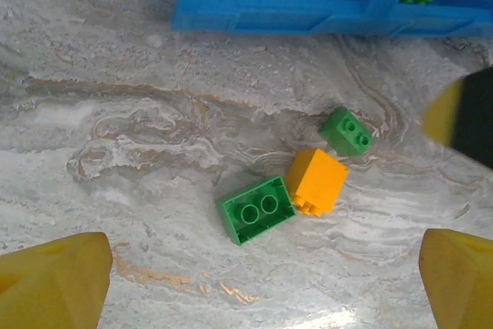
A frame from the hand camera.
Toward which side of the photo does the orange block at x=316, y=177 have to be moved to sit in line with the gripper?
left
The orange block at x=316, y=177 needs to end up where the green studded plastic brick at x=252, y=211 is; how far left/right, up/down and forward/back should it go by the camera's axes? Use m.
left: 0.046 metres / down: 0.023 metres / back: 0.007 metres
